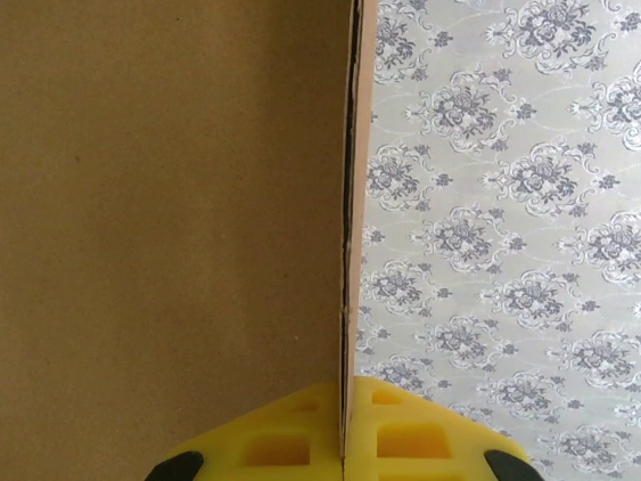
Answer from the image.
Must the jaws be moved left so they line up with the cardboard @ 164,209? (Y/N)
Y
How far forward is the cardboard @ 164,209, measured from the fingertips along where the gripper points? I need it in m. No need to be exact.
Still 0.07 m.
